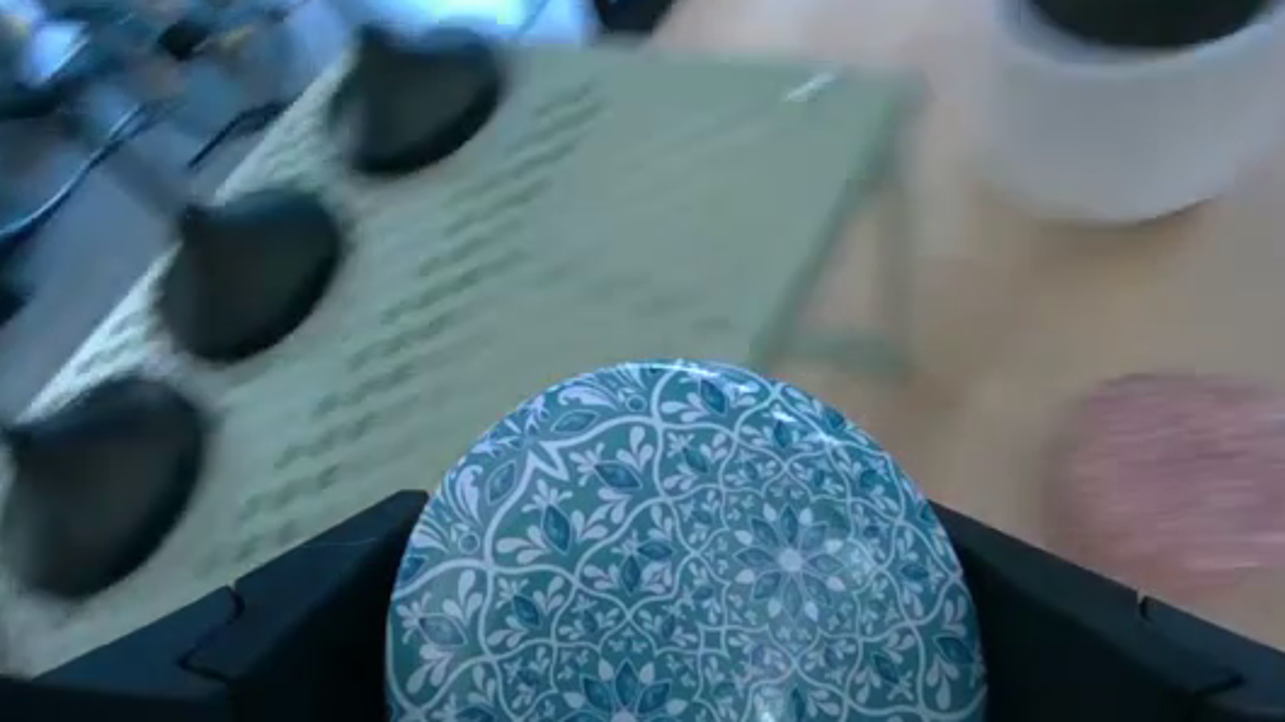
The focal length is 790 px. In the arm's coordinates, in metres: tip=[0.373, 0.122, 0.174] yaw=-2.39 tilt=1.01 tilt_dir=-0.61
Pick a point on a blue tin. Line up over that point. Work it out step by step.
Blue tin: pixel (687, 582)
Going straight down, the gripper lands at: (654, 527)
Offset right in the picture: about 0.008 m
Offset up in the picture: about -0.019 m
Picture right, in the arm's axes = (cos(yaw), sin(yaw)) = (cos(-2.39), sin(-2.39)) = (-0.731, -0.683)
Picture up, in the arm's axes = (-sin(yaw), cos(yaw)) = (0.683, -0.731)
Move = offset right * picture right + offset up * picture up = 0.008 * (-0.731, -0.683) + (-0.019) * (0.683, -0.731) = (-0.019, 0.008) m
New position = tip + move = (0.373, 0.122) + (-0.019, 0.008) = (0.354, 0.130) m
Distance to move = sqrt((-0.019)^2 + 0.008^2) = 0.021 m
Lined up to begin with (within 0.02 m)? 0.021 >= 0.02, so no
